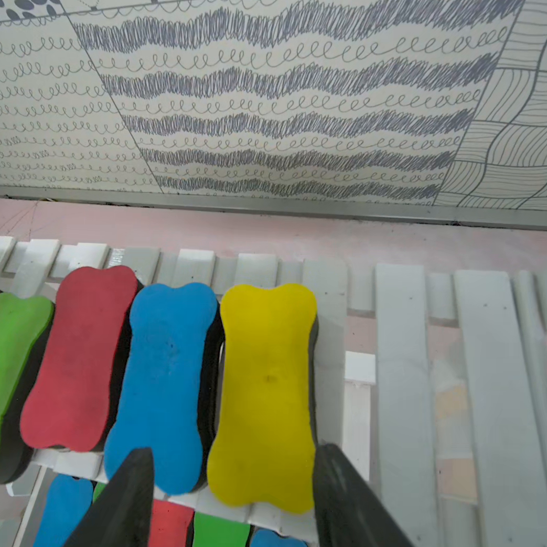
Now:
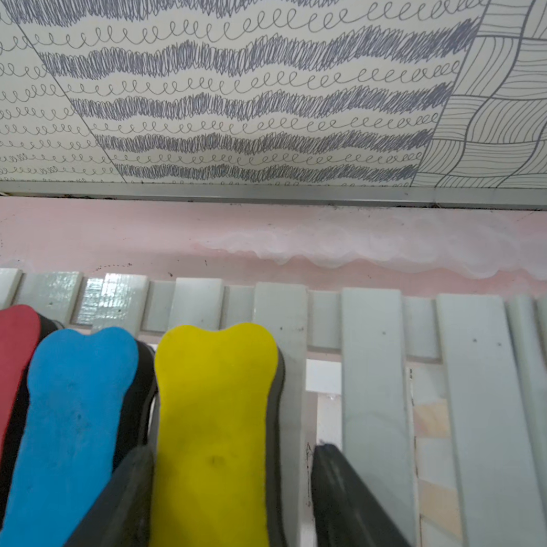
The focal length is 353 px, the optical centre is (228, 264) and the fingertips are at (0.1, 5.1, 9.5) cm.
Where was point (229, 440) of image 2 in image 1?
[280, 364]
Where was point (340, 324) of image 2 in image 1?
[374, 291]
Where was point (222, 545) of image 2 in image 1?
[276, 437]
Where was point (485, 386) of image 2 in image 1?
[493, 340]
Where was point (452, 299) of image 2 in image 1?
[467, 274]
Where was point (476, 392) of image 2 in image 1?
[486, 344]
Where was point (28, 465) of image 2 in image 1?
[133, 379]
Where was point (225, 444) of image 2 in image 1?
[277, 367]
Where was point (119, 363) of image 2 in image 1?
[201, 308]
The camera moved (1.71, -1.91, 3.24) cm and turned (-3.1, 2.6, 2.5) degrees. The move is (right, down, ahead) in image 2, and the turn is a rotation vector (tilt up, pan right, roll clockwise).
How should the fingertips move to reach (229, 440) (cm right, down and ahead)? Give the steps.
In image 1: (280, 364)
Lens distortion: small
Without the rotation = (280, 364) rotated by (3.1, -2.6, -2.5) degrees = (267, 341)
Shift in y = 341 - 440 = -99 px
Pixels from centre = 341 - 264 = 77 px
Depth = (focal length * move down - pixels from centre * move ahead) / shift = (353 * (-1.91) - 77 * 3.24) / (-99) = (-674.23 - 249.48) / (-99) = -923.71 / (-99) = 9.3 cm
Right of the camera: about 0.0 cm
Down from the camera: about 4.3 cm
Offset = (right, down, depth) - fingertips = (0.0, 4.3, 9.3) - (0.1, 5.1, 9.5) = (-0.1, -0.8, -0.2) cm
Between the fingers? yes
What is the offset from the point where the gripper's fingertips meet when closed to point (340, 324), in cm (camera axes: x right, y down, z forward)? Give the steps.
In image 1: (374, 291)
Lens distortion: small
Without the rotation = (374, 291) rotated by (3.1, -2.6, -2.5) degrees = (356, 266)
Shift in y = 266 - 324 = -58 px
Pixels from centre = 266 - 264 = 2 px
Depth = (focal length * move down - pixels from centre * move ahead) / shift = (353 * (-1.91) - 2 * 3.24) / (-58) = (-674.23 - 6.48) / (-58) = -680.71 / (-58) = 11.7 cm
Right of the camera = (x - centre x) * depth / focal length = (340 - 228) * 11.7 / 353 = 3.7 cm
Down from the camera = (y - centre y) * depth / focal length = (324 - 264) * 11.7 / 353 = 2.0 cm
Offset = (right, down, depth) - fingertips = (3.7, 2.0, 11.7) - (0.1, 5.1, 9.5) = (3.6, -3.1, 2.2) cm
Between the fingers? no
